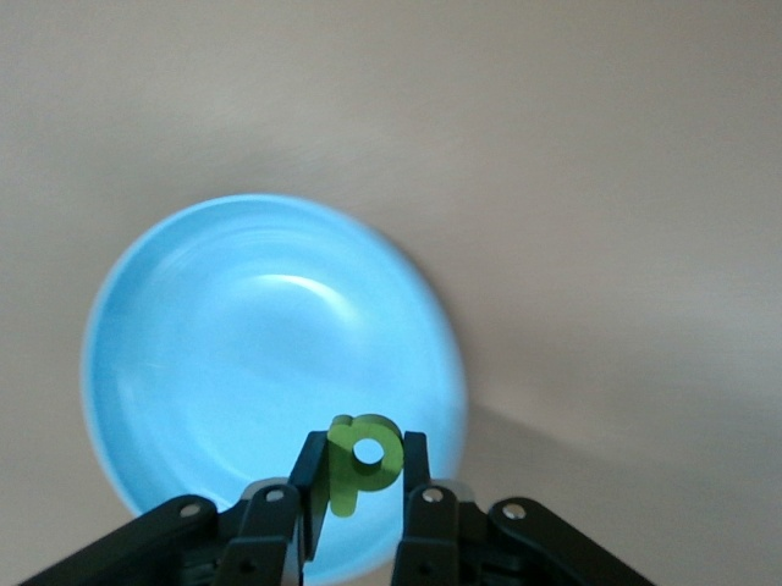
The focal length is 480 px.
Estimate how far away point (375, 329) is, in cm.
24.0
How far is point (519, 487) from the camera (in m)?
0.24
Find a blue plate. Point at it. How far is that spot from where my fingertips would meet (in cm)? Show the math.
Where the fingertips would meet: pixel (365, 477), depth ~ 16.4 cm
Blue plate: pixel (259, 318), depth ~ 25.3 cm
Ahead = object depth - fingertip depth = 25.3 - 16.4 = 8.9 cm
Right of the fingertips ~ -6.2 cm
Down from the fingertips ~ -5.2 cm
Distance = sqrt(ahead**2 + right**2 + down**2) = sqrt(8.9**2 + (-6.2)**2 + (-5.2)**2) = 12.0 cm
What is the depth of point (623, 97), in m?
0.22
